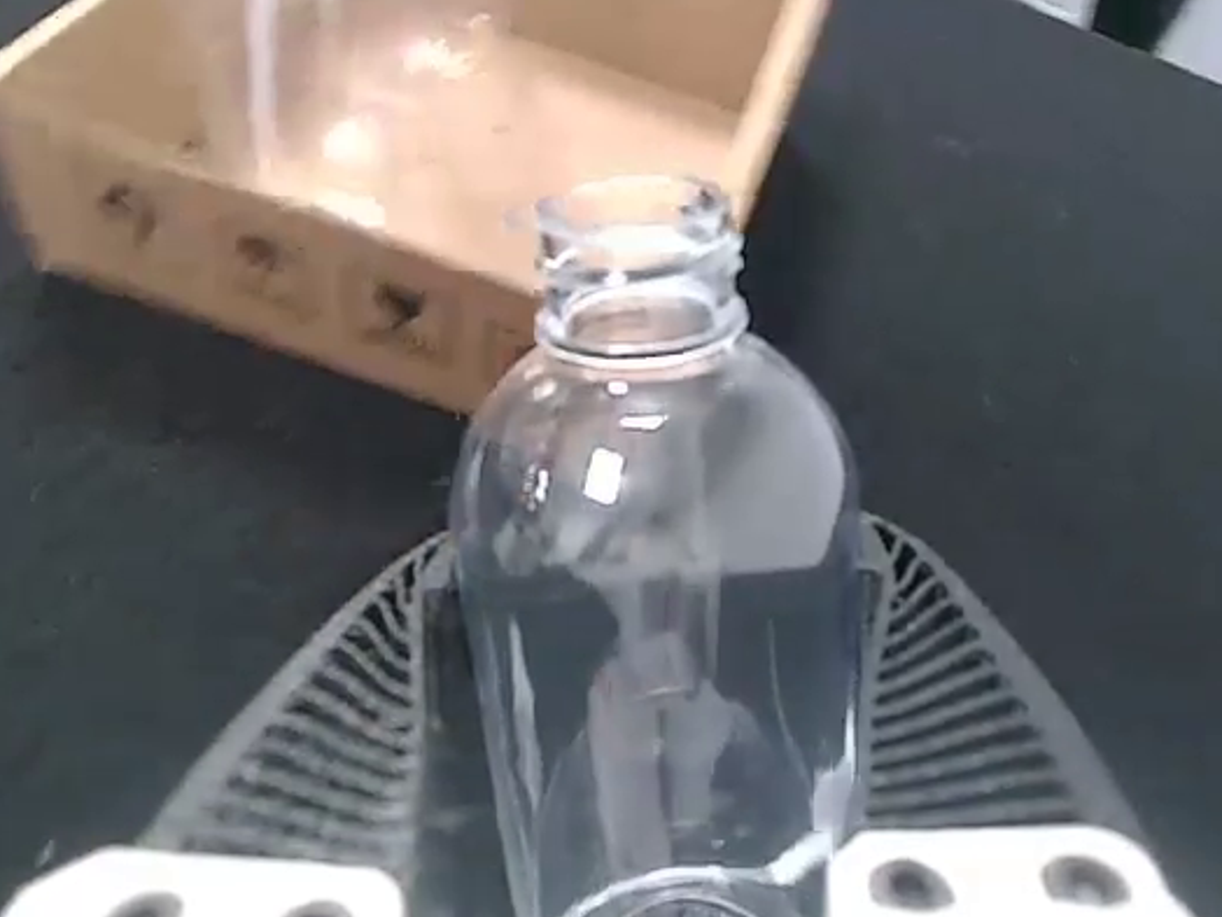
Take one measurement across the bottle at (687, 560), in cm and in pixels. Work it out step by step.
Real span ~ 4.1 cm
Edges: (460, 560), (857, 560)
Span in the image = 857 - 460 = 397 px
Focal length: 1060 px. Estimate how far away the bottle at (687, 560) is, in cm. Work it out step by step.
Distance from the camera = focal length * real span / span in the image = 1060 * 4.1 / 397 = 10.9 cm
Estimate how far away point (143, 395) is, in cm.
22.8
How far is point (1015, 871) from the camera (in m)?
0.075
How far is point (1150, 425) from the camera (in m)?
0.277
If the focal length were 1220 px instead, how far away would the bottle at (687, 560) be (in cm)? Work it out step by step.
Distance from the camera = focal length * real span / span in the image = 1220 * 4.1 / 397 = 12.6 cm
